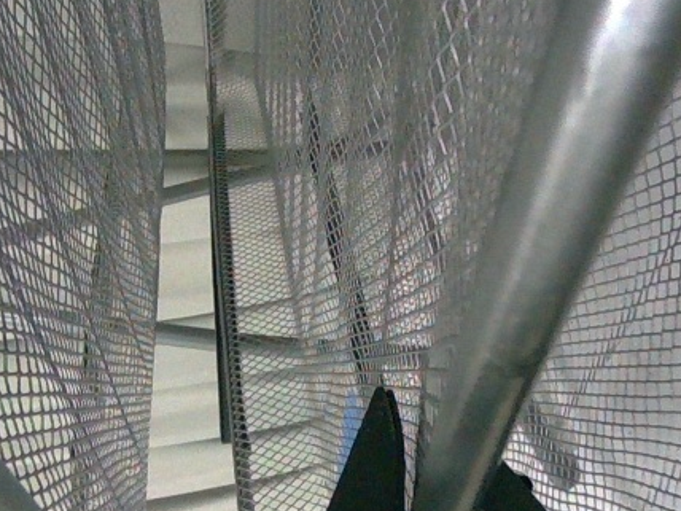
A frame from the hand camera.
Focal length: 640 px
- distance camera to pixel (x=521, y=371) (inches): 2.7
- pixel (x=521, y=244) range from camera (inches): 2.6
- distance from pixel (x=396, y=468) to pixel (x=532, y=277) (inches): 1.1
- pixel (x=551, y=287) to pixel (x=532, y=75) dist (inches): 0.9
- pixel (x=532, y=75) range from camera (inches): 2.6
- pixel (x=527, y=379) camera distance (inches): 2.8
